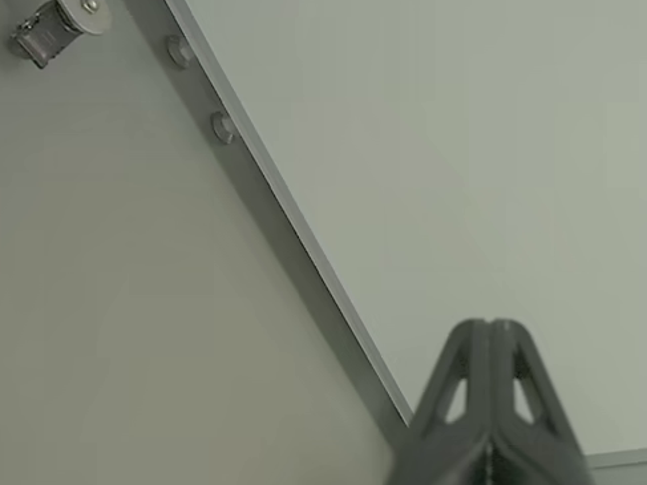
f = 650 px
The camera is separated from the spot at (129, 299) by 0.72 m.
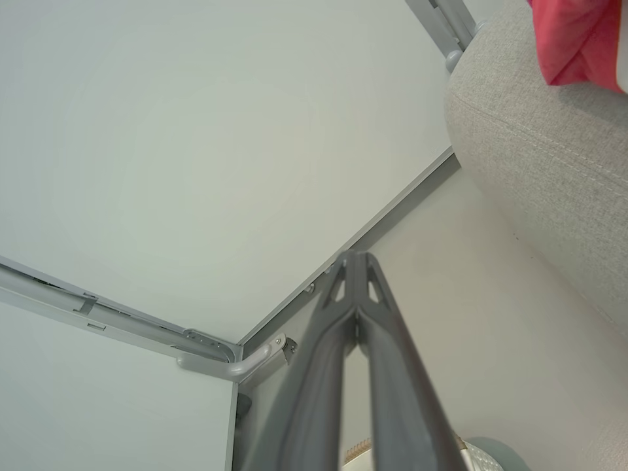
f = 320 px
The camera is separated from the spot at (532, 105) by 0.25 m.
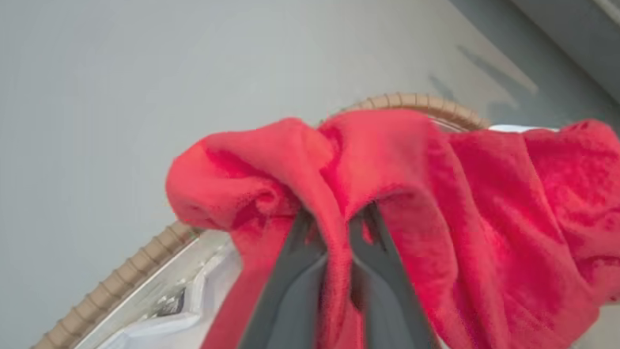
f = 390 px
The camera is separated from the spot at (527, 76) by 0.45 m.
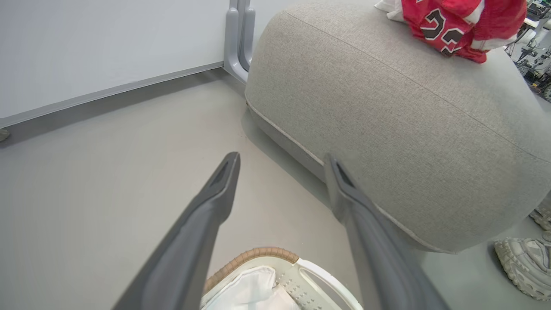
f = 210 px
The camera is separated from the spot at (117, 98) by 0.61 m.
